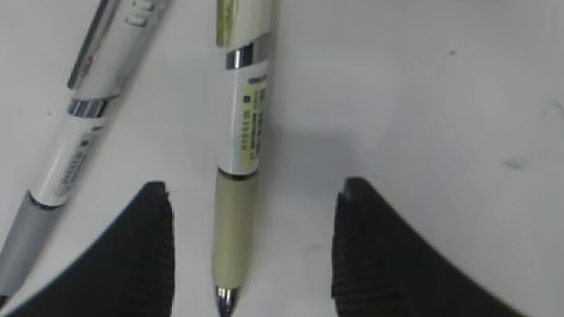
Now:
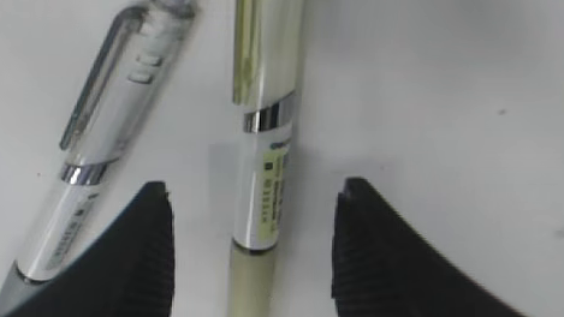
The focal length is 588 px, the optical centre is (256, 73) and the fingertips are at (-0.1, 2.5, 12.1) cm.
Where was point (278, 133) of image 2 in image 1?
[255, 69]
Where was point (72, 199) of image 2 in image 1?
[78, 131]
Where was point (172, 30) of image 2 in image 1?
out of view
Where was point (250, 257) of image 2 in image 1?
[233, 182]
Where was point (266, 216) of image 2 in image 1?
[246, 144]
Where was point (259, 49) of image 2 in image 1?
out of view
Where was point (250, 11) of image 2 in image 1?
out of view
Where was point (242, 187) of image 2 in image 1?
[224, 119]
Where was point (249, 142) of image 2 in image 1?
[230, 78]
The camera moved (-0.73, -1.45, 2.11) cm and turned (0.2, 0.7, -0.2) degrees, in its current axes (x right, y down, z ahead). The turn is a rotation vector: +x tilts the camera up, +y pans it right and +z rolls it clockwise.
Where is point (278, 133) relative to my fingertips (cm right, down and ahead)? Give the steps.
Match in image 1: (255, 69)
Lens distortion: small
With the camera's turn undone = (255, 69) rotated by (-0.2, -0.7, 0.2) degrees = (248, 71)
Parallax in y = 71 − 133 = -62 px
Pixels from centre = 71 − 73 = -2 px
Depth = (focal length × move down − pixels from centre × move ahead) / parallax = (588 × (-1.45) − (-2) × 2.11) / (-62) = (-852.6 − (-4.22)) / (-62) = -848.38 / (-62) = 13.7 cm
Right of the camera = (x − centre x) × depth / focal length = (278 − 256) × 13.7 / 588 = 0.5 cm
Down from the camera = (y − centre y) × depth / focal length = (133 − 73) × 13.7 / 588 = 1.4 cm
Offset = (right, down, depth) − fingertips = (0.5, 1.4, 13.7) − (-0.1, 2.5, 12.1) = (0.6, -1.1, 1.6) cm
Would closing now pinch that exact spot? no
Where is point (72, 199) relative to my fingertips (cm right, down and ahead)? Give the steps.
Match in image 1: (78, 131)
Lens distortion: small
With the camera's turn undone = (78, 131) rotated by (-0.2, -0.7, 0.2) degrees = (70, 133)
Parallax in y = 133 − 199 = -66 px
Pixels from centre = 133 − 73 = 60 px
Depth = (focal length × move down − pixels from centre × move ahead) / parallax = (588 × (-1.45) − 60 × 2.11) / (-66) = (-852.6 − 126.6) / (-66) = -979.2 / (-66) = 14.8 cm
Right of the camera = (x − centre x) × depth / focal length = (72 − 256) × 14.8 / 588 = -4.6 cm
Down from the camera = (y − centre y) × depth / focal length = (199 − 73) × 14.8 / 588 = 3.2 cm
Offset = (right, down, depth) − fingertips = (-4.6, 3.2, 14.8) − (-0.1, 2.5, 12.1) = (-4.5, 0.7, 2.7) cm
Would closing now pinch that exact spot? no
